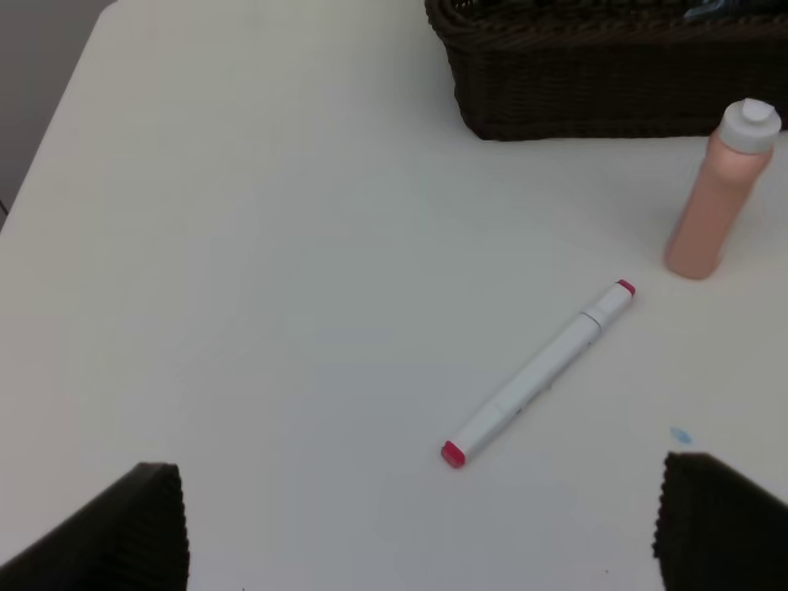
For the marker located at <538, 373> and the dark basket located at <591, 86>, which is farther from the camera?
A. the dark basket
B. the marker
A. the dark basket
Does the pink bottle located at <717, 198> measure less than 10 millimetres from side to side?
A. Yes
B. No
B. No
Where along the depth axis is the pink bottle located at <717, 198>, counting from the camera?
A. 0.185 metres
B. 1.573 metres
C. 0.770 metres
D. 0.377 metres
D. 0.377 metres
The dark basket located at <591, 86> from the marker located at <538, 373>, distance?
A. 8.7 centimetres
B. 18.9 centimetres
B. 18.9 centimetres
